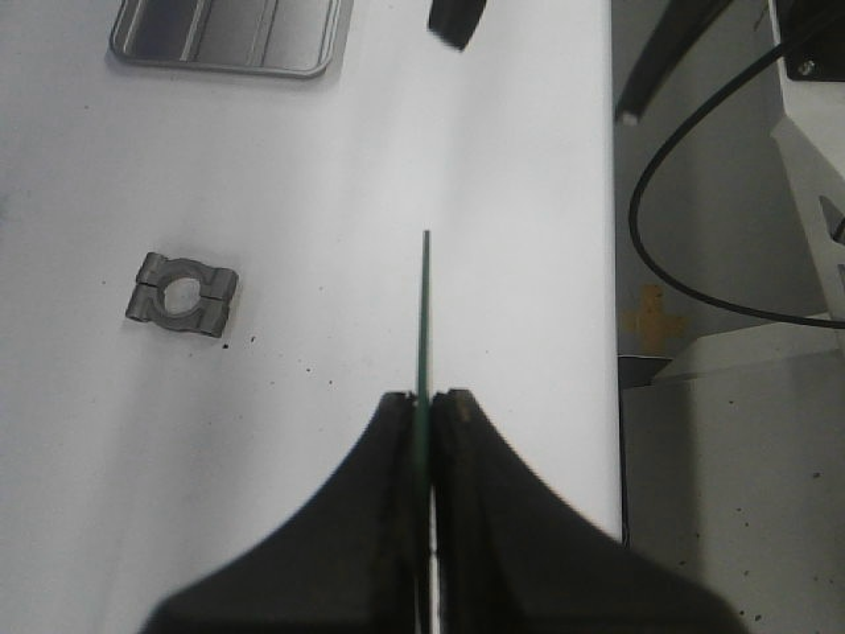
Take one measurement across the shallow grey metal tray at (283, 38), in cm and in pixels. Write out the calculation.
Actual size ≈ 14.4 cm
Edge pixels: (111, 38), (334, 38)
Size in pixels = 334 - 111 = 223 px
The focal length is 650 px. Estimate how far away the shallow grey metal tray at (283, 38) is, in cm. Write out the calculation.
Depth = focal length × actual size / size in pixels = 650 × 14.4 / 223 = 42.0 cm
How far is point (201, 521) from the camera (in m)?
0.324
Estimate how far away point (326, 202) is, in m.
0.389
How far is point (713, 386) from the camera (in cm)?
73.1
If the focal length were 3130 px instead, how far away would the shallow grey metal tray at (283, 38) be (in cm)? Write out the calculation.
Depth = focal length × actual size / size in pixels = 3130 × 14.4 / 223 = 202.1 cm
